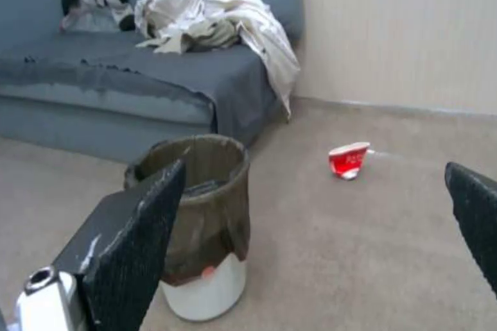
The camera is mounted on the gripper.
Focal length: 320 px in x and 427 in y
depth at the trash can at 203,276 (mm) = 615
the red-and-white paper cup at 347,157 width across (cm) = 12.1
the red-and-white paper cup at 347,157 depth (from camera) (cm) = 108.2
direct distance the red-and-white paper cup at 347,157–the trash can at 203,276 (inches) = 24.8
